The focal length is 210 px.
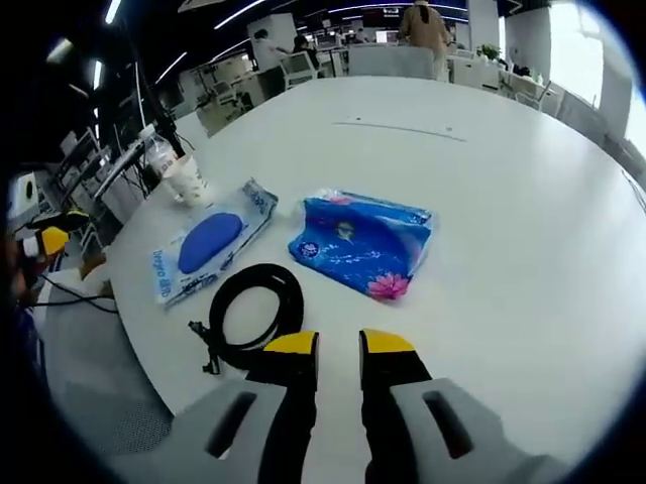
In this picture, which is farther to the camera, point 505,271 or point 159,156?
point 159,156

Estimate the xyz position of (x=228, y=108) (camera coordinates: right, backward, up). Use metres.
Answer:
(-2.347, -3.784, 2.897)

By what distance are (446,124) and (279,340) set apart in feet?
1.595

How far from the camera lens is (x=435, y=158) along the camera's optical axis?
0.961ft

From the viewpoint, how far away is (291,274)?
0.208 m

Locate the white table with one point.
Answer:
[525,202]

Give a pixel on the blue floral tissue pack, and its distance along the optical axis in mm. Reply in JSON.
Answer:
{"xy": [361, 243], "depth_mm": 212}

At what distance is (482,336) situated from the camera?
136 millimetres

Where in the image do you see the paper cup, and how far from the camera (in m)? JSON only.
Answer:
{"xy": [187, 179], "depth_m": 0.295}

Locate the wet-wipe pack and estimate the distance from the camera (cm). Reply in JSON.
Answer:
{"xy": [207, 245], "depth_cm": 25.1}

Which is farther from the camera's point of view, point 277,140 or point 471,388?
point 277,140

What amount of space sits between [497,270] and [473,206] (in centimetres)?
9.2

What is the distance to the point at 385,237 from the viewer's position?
19.9 centimetres

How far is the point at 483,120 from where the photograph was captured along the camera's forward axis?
378mm

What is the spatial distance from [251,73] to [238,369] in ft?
16.162

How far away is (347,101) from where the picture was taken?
536mm

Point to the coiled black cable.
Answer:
[254, 318]

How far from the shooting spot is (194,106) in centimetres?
351.8

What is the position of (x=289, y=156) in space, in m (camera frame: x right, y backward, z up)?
(-0.079, -0.368, 0.146)

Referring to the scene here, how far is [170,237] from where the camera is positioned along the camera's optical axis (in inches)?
11.69

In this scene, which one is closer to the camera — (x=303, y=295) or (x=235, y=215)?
(x=303, y=295)

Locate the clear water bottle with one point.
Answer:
(158, 153)

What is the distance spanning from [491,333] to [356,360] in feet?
0.401
